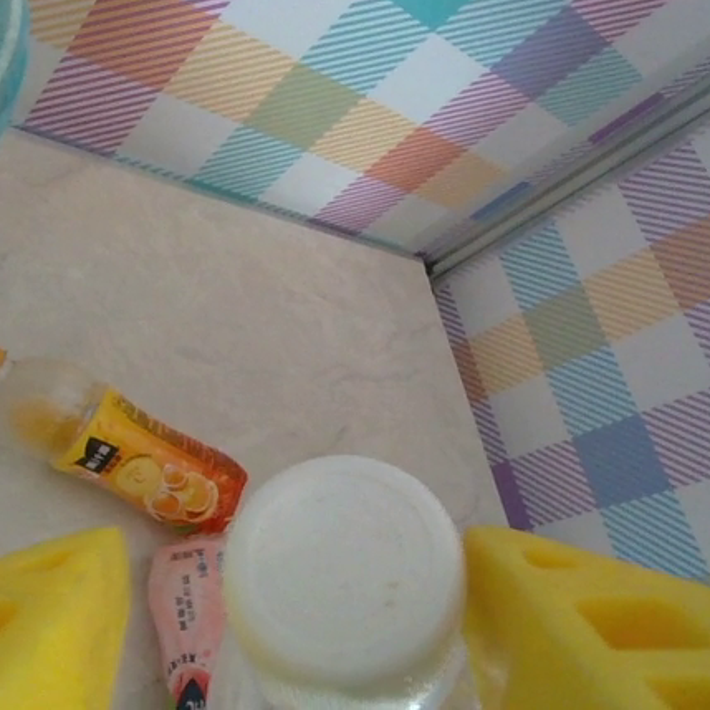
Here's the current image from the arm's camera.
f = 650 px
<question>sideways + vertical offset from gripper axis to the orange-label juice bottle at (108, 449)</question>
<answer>left by 113 mm; down by 183 mm</answer>
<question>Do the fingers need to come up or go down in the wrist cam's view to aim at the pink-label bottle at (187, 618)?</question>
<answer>down</answer>
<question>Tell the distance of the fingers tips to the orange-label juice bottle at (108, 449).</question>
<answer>339 mm</answer>
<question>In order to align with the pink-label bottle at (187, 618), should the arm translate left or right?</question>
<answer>left</answer>
